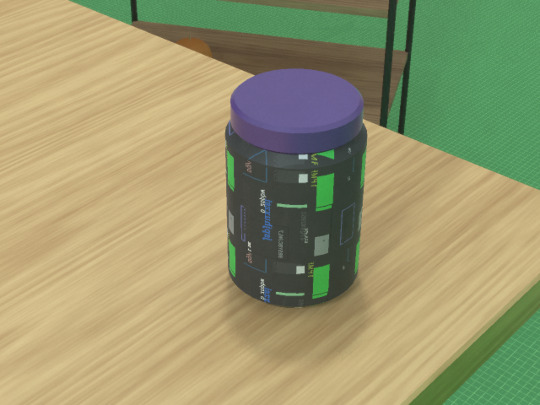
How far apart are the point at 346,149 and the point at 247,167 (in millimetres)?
49

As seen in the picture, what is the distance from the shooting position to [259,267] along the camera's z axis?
51.8cm

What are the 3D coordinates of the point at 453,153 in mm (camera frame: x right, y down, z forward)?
(351, -93, 1910)

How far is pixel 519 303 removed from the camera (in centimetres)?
54.8

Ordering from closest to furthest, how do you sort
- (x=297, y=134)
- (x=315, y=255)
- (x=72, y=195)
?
(x=297, y=134) → (x=315, y=255) → (x=72, y=195)

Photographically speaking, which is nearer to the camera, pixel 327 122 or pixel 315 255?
pixel 327 122

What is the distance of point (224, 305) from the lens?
21.14 inches

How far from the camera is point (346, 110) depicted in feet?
1.595

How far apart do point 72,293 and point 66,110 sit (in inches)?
8.32

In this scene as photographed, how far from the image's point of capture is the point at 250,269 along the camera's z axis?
524mm

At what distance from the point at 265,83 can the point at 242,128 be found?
0.037m

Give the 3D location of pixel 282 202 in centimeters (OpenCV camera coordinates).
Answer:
(0.6, 0.0, 49.1)

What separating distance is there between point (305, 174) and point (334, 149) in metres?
0.019

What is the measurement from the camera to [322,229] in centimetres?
50.2

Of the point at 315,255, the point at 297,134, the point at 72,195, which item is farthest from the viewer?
the point at 72,195

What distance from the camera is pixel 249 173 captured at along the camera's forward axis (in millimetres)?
491

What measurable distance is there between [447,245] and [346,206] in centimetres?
10.6

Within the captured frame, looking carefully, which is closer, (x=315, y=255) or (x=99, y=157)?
(x=315, y=255)

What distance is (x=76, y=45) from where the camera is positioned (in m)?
0.807

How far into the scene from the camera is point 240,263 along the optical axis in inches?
20.79

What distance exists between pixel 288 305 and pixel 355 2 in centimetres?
103.2

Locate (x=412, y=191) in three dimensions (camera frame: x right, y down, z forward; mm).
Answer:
(90, -7, 630)
